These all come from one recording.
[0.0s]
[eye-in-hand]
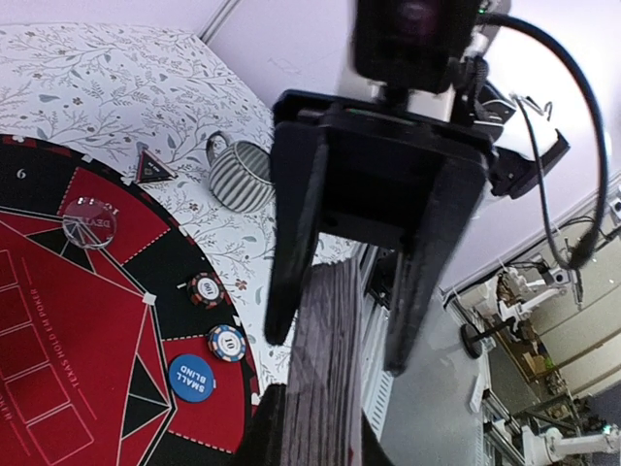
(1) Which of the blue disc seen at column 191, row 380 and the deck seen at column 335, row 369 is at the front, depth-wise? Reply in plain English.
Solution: The deck is closest.
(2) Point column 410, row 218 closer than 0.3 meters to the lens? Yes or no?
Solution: yes
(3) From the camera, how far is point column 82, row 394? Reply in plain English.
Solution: Depth: 0.20 meters.
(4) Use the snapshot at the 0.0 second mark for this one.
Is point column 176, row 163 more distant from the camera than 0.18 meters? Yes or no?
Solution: yes
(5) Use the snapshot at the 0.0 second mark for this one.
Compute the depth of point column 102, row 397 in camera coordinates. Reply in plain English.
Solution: Close to 0.21 meters.
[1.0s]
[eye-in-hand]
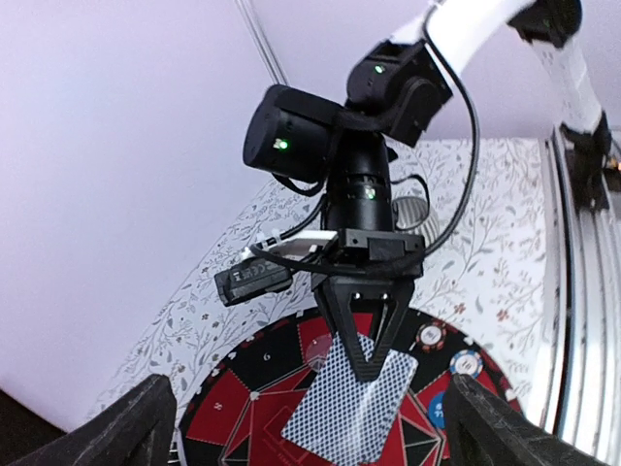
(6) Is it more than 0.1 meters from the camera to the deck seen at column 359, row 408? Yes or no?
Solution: yes
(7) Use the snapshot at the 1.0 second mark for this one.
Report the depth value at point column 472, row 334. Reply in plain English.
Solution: The camera is 0.38 meters from point column 472, row 334.
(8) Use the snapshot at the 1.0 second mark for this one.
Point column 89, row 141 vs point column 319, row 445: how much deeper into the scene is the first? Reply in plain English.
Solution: 0.33 meters.
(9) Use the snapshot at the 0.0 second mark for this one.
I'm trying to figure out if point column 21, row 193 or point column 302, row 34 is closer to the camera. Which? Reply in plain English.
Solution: point column 21, row 193
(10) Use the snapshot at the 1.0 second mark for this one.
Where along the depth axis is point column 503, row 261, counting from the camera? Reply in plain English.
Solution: It's 0.44 meters away.
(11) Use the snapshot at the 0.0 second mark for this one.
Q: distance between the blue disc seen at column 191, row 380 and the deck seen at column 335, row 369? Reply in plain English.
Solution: Best guess: 0.26 meters.
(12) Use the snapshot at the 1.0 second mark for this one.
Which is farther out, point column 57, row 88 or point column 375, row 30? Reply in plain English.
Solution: Point column 375, row 30 is further.
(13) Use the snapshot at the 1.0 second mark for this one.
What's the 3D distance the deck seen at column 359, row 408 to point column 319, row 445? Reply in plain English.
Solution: Just about 0.04 meters.
